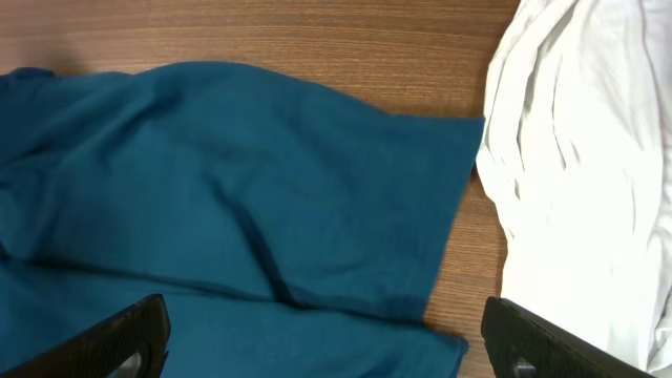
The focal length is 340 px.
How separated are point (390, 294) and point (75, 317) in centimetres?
30.5

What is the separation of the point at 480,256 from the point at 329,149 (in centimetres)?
16.1

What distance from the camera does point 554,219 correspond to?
0.840 feet

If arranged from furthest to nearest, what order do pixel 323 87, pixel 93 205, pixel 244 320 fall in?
pixel 93 205 → pixel 323 87 → pixel 244 320

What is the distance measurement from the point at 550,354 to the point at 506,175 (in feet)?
0.753

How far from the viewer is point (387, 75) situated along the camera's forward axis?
32.1 centimetres

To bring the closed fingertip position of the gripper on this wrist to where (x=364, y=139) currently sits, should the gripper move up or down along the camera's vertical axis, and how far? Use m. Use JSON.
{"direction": "up", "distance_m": 0.080}

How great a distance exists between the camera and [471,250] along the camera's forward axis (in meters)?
0.284

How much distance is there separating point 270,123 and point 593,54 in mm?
282

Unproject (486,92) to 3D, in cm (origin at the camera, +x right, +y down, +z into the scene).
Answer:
(13.2, -8.2, 29.1)

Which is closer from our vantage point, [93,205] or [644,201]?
[644,201]

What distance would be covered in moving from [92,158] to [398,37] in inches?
13.36

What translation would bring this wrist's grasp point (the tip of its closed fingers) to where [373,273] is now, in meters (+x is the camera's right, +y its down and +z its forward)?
(0.035, 0.039, 0.201)

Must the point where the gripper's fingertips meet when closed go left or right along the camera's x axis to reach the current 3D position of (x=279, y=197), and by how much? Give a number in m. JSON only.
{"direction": "left", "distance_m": 0.050}

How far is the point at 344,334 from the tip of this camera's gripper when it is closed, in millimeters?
210

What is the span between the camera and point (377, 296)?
0.292 m

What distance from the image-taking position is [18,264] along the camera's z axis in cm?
34.8

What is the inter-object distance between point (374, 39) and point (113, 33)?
303 mm

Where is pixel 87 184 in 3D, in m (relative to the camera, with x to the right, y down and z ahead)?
(-0.261, -0.004, 0.360)

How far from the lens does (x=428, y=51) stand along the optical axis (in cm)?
31.7

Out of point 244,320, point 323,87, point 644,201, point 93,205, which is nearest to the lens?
point 644,201

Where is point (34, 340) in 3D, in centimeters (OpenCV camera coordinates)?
(-29.1, 14.9, 33.0)

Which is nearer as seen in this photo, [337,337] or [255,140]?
[337,337]

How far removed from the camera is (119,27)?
1.284 ft

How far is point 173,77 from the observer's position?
34.5 cm

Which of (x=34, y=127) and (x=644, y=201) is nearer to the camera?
(x=644, y=201)

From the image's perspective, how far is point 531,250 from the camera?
0.260 meters
